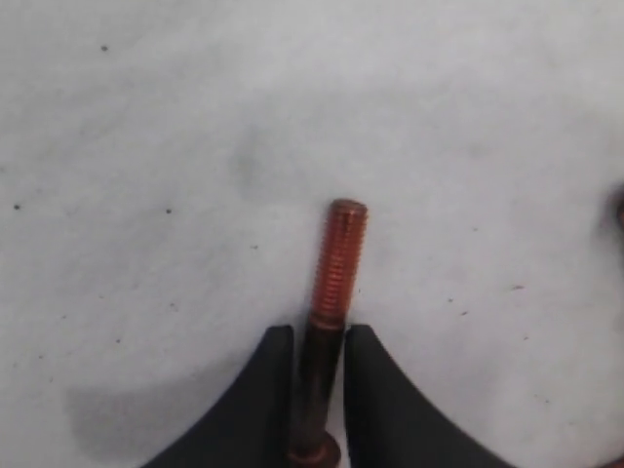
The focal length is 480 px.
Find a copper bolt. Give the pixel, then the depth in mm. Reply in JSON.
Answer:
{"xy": [338, 256], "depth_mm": 113}

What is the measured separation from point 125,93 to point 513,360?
0.127m

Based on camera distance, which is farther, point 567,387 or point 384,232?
point 567,387

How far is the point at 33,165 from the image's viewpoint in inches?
4.12

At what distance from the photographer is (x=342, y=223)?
0.111m

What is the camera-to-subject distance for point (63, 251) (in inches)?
4.45

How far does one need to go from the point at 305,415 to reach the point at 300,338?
0.063 ft

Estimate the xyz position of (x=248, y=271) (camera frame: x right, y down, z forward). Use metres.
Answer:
(-0.018, 0.015, 0.121)

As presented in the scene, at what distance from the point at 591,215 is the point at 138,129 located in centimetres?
11.5

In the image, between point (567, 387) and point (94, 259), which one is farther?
point (567, 387)

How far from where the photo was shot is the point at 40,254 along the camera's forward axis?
0.113 metres

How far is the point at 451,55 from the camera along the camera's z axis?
106mm

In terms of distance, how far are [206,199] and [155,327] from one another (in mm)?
38

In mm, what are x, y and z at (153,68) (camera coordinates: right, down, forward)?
(-34, -30, 100)

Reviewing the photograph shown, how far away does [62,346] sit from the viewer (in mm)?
123

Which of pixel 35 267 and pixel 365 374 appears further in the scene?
pixel 35 267

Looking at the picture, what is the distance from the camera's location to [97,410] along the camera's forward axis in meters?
0.131

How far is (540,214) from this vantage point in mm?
125
